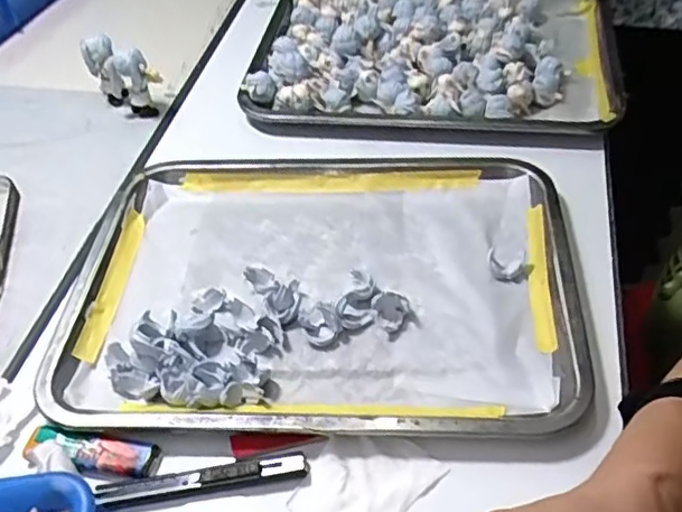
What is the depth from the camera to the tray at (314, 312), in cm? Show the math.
Opposite edges: (36, 371), (591, 371)
Real size across the view ≈ 39.5 cm
Size in pixels = 591 - 36 = 555 px
Focal length ≈ 650 px
Depth = focal length * real size / size in pixels = 650 * 39.5 / 555 = 46.3 cm
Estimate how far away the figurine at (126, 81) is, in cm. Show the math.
Opposite edges: (92, 36), (157, 115)
Real size across the view ≈ 9.5 cm
Size in pixels = sqrt((157 - 92)^2 + (115 - 36)^2) = 102 px
Depth = focal length * real size / size in pixels = 650 * 9.5 / 102 = 60.5 cm
